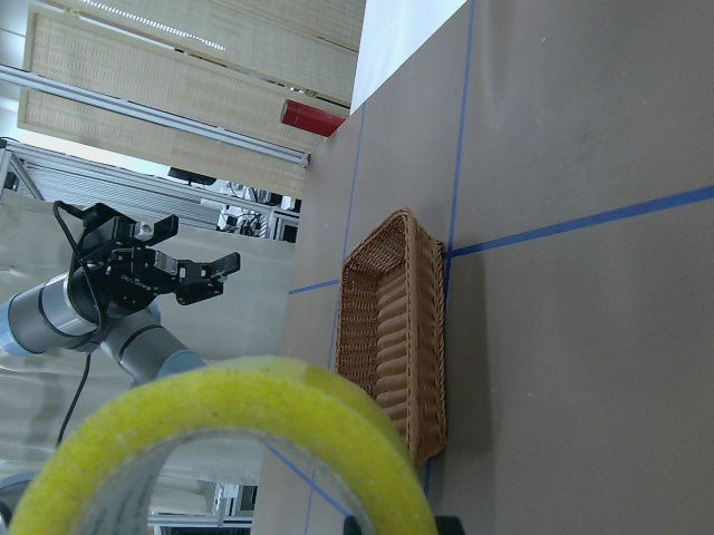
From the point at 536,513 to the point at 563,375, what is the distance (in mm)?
129

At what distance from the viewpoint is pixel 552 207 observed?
524mm

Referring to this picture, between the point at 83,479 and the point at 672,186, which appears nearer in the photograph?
the point at 83,479

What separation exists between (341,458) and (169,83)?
1.894 meters

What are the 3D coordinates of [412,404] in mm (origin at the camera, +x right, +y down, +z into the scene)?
(62, 155, 577)

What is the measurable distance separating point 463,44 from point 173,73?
51.58 inches

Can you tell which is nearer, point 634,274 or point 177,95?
point 634,274

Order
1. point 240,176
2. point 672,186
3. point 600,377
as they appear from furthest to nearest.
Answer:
point 240,176
point 600,377
point 672,186

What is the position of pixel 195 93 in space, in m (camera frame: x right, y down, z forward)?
(-0.565, -0.605, 1.800)

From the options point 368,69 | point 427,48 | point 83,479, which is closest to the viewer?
point 83,479

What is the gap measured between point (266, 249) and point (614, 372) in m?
1.717

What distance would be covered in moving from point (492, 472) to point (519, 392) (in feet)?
0.295

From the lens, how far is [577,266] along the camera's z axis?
478 mm

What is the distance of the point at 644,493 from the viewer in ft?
1.237

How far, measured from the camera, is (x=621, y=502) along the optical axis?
1.288 ft

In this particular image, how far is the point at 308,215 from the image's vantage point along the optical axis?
139.0 cm

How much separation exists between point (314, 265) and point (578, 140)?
0.815m

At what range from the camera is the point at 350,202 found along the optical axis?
1094mm

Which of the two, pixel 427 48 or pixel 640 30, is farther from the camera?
pixel 427 48

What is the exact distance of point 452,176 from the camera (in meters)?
0.720

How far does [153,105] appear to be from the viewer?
178.8 cm

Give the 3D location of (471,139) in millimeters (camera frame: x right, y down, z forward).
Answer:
(153, -169, 691)

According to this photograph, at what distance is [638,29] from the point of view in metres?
0.463
